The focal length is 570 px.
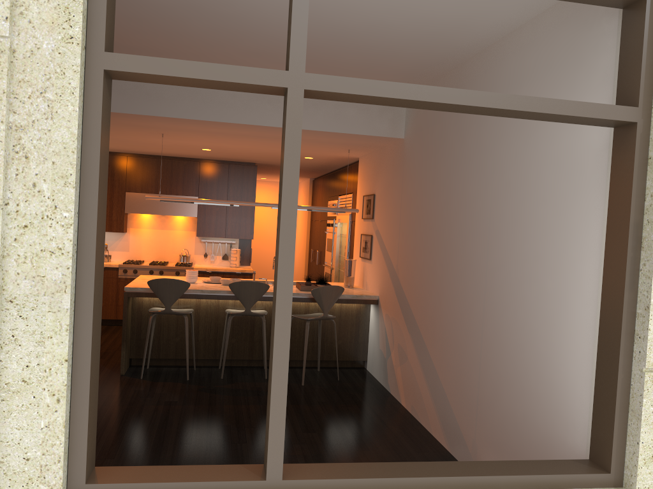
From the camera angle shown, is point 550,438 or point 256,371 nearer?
point 550,438

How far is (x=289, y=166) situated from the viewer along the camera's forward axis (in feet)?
7.18

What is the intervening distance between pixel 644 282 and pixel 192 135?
511cm

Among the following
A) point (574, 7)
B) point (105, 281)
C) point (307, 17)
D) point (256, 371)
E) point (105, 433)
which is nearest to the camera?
point (307, 17)

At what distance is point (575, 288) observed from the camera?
2.90 m

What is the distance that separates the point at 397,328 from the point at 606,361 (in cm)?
314

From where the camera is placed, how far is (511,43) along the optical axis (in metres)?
3.68

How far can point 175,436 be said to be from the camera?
4.29 m

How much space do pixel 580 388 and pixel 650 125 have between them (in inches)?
51.0

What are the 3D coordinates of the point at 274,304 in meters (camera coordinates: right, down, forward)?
(-0.21, 0.24, 2.26)

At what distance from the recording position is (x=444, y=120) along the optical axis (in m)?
4.71

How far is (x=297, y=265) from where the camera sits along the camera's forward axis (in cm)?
1244

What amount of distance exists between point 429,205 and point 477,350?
4.91ft

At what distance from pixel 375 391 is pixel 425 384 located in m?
1.04

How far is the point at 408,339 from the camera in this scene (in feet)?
17.4

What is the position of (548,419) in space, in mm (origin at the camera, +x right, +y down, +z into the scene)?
(1205, 956, 3076)

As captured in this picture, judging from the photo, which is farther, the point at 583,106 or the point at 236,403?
the point at 236,403

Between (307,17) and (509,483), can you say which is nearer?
(307,17)

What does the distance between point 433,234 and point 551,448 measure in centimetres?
217

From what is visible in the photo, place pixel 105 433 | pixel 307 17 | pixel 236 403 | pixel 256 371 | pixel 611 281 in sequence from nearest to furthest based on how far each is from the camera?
pixel 307 17 < pixel 611 281 < pixel 105 433 < pixel 236 403 < pixel 256 371

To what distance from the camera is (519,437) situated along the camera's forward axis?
11.0 feet

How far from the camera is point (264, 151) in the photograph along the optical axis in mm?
7415

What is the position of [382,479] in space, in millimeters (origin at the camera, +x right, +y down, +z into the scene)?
(228, 961, 2307)
